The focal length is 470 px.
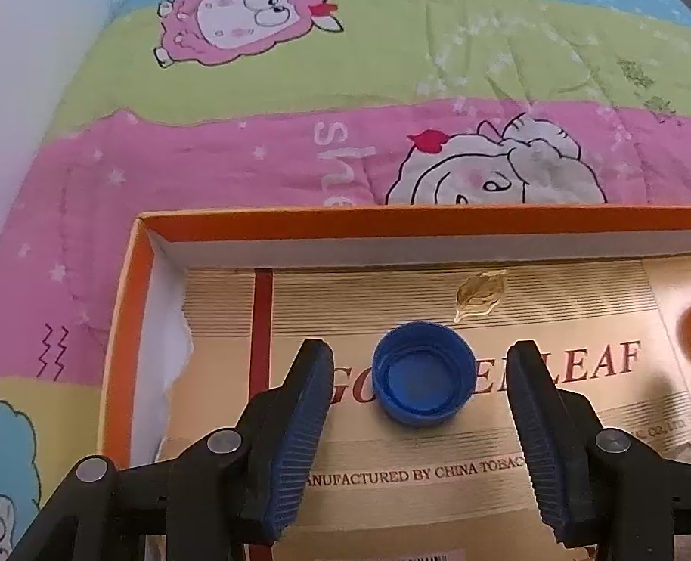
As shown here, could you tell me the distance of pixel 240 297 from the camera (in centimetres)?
15.9

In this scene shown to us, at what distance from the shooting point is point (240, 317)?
0.156 metres

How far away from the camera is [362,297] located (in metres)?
0.159

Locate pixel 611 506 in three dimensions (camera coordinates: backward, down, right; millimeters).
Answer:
(-61, 39, 41)

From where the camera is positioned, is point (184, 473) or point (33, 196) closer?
point (184, 473)

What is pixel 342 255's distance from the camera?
0.157m

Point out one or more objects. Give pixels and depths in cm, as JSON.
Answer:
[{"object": "tray", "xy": [478, 221], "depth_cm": 14.4}, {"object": "blue cap", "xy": [422, 384], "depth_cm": 13.7}, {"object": "quilt", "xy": [357, 69], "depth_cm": 22.4}]

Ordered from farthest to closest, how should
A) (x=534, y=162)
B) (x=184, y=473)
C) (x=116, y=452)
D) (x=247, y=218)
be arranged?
(x=534, y=162), (x=247, y=218), (x=116, y=452), (x=184, y=473)

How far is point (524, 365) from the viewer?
10.0 cm

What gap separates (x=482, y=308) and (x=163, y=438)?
0.374 feet

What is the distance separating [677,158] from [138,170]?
268 mm

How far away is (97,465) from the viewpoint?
7.6 centimetres

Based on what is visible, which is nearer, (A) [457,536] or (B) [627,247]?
(A) [457,536]

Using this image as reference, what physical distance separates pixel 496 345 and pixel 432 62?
0.159m

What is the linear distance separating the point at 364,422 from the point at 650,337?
0.110 m

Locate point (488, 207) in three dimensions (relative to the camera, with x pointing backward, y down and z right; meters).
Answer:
(-0.139, -0.022, 0.044)

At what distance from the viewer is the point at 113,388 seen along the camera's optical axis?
11.5 cm

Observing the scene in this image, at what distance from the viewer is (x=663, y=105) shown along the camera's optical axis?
0.217 m
